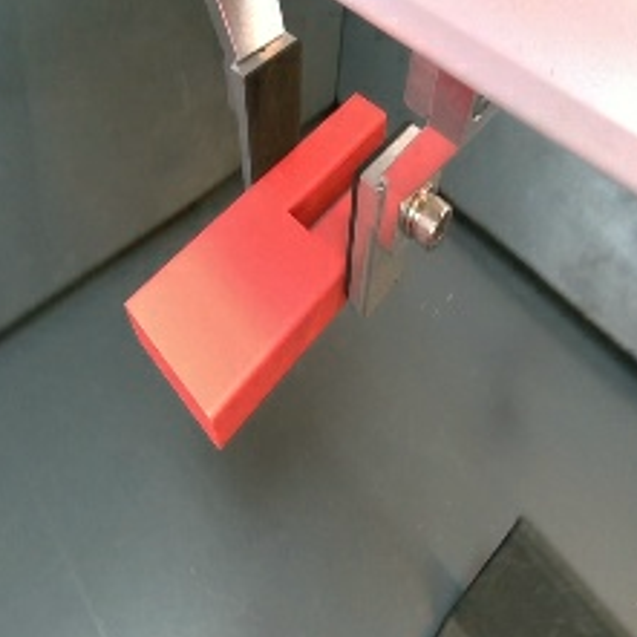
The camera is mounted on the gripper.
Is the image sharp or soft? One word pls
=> Soft
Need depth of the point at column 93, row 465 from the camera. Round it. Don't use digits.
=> nineteen centimetres
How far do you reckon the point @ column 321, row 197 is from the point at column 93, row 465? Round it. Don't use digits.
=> fourteen centimetres
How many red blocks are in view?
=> There is one red block.
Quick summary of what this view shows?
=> A gripper with metal fingers is holding a notched red block above a dark grey surface with grey walls behind it.
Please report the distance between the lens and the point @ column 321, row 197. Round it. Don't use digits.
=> fifteen centimetres
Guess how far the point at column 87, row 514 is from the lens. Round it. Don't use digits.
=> eighteen centimetres
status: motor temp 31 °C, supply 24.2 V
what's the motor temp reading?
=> 31 °C
